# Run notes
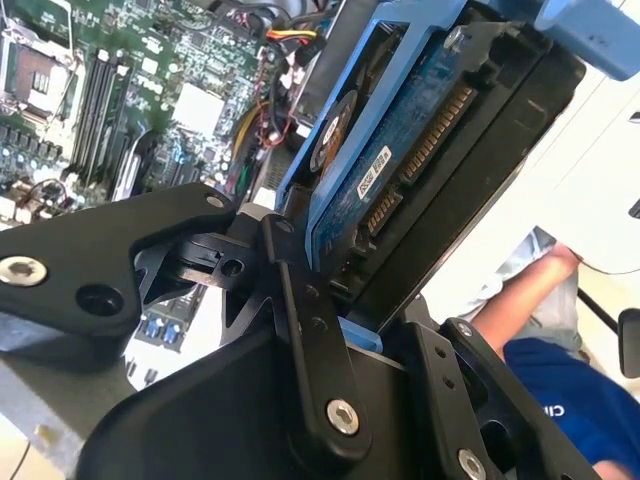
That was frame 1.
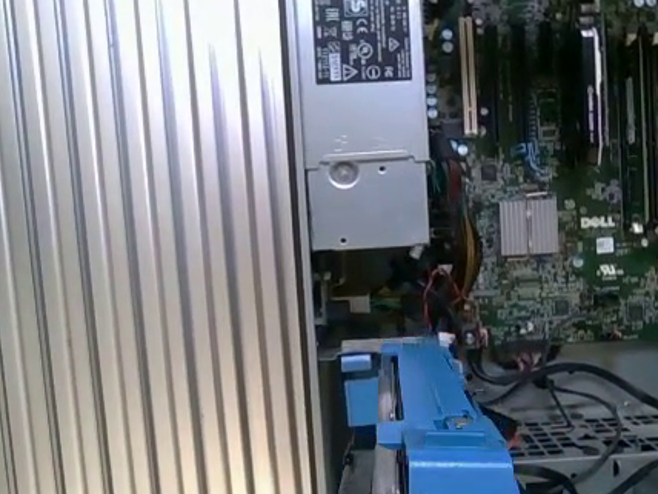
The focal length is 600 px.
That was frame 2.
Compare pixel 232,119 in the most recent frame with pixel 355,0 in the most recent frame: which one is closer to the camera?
Pixel 355,0 in the most recent frame
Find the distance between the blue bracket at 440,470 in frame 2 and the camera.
3.9 inches
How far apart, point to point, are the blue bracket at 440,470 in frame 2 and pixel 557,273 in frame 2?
15.3 inches
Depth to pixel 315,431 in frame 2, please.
12.5 inches
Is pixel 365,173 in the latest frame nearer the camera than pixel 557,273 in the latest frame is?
Yes
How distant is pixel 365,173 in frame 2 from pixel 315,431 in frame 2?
5.5 inches
